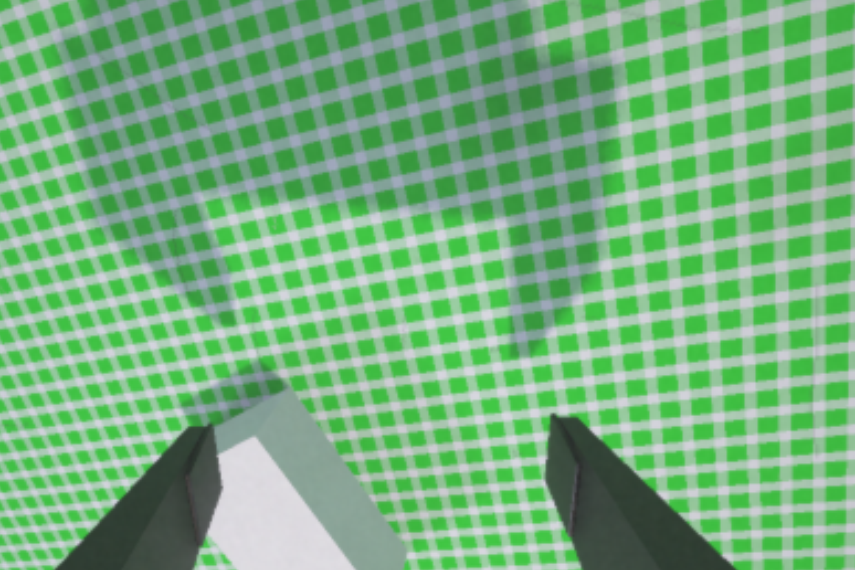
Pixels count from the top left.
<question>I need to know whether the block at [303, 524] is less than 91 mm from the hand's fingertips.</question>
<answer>yes</answer>
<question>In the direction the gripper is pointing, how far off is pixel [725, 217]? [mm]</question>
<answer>Pixel [725, 217] is 32 mm ahead.</answer>
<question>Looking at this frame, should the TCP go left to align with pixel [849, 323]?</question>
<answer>no</answer>
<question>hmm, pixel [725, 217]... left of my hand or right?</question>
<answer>right</answer>
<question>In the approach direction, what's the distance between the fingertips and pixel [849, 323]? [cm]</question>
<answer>2.5 cm forward.</answer>
